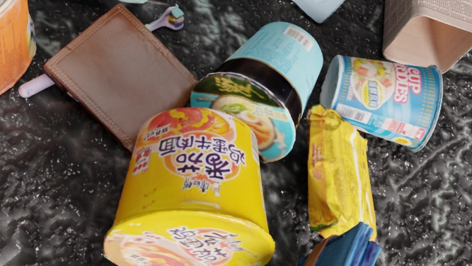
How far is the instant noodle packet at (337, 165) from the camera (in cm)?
64.1
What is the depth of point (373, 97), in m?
0.655
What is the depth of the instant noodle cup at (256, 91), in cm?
65.8
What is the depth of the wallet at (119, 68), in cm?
62.6
